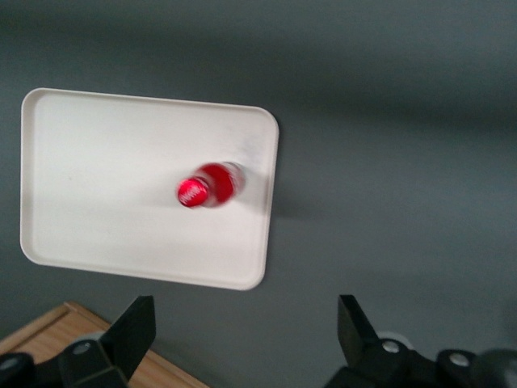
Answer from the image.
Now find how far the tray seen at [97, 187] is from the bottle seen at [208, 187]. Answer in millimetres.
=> 258 mm
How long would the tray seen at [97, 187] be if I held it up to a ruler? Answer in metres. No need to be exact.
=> About 0.38 m.
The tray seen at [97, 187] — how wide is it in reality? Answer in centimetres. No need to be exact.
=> Somewhere near 27 cm.
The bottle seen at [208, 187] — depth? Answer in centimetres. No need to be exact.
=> Somewhere near 30 cm.
